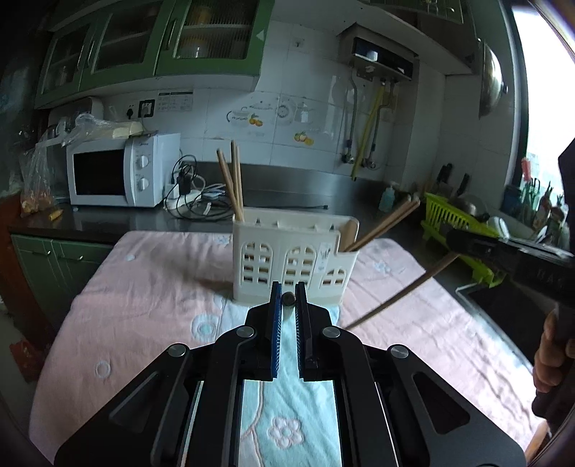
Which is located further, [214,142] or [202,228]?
[214,142]

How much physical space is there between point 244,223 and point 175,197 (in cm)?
53.8

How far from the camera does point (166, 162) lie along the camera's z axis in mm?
685

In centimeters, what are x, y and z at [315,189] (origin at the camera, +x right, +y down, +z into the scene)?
(13.1, -22.1, 111.7)

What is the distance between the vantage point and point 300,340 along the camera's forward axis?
78mm

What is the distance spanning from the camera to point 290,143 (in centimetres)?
100.9

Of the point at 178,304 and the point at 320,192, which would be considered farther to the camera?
the point at 320,192

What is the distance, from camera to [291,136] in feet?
3.263

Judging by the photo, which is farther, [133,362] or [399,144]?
[399,144]

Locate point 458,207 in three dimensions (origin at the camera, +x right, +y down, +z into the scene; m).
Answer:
(0.659, -0.098, 0.681)

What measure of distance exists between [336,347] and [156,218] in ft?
2.275

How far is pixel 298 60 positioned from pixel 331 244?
0.979 metres

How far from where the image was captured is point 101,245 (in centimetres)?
48.4

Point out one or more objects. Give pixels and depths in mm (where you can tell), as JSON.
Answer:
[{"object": "green rack", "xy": [463, 226]}, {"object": "cloth", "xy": [143, 287], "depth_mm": 317}, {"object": "microwave", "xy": [119, 176], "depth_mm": 568}, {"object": "chopstick", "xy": [288, 299]}, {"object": "holder", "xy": [293, 263], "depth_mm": 315}]

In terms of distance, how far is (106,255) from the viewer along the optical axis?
0.490 metres

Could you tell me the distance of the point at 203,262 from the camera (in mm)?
425

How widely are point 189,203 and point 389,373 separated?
80.8cm

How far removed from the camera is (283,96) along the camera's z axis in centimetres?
89.7
